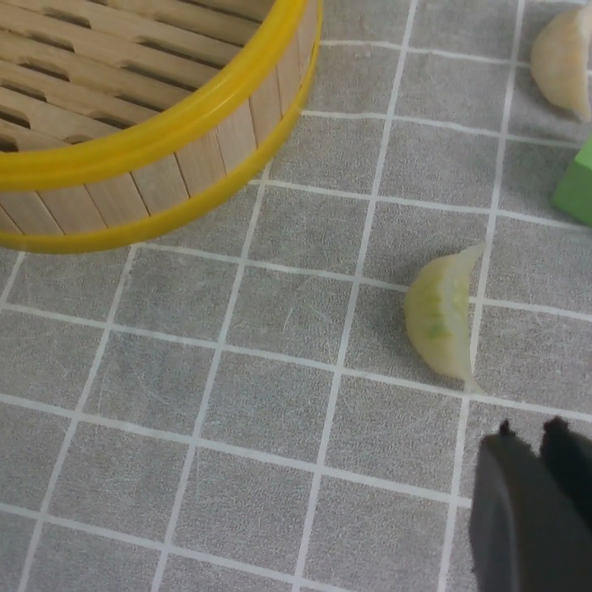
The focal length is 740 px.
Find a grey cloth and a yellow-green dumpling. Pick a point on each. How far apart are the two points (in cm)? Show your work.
Grey cloth: pixel (173, 389), depth ≈ 30.0 cm
Yellow-green dumpling: pixel (437, 297), depth ≈ 28.0 cm
Gap in the image plane ≈ 10.7 cm
Depth gap = 30.0 - 28.0 = 2.0 cm
Distance = √(gap in the image plane² + depth gap²) = √(10.7² + 2.0²) = 10.9 cm
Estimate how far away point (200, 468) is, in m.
0.286
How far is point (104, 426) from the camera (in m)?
0.298
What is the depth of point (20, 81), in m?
0.338
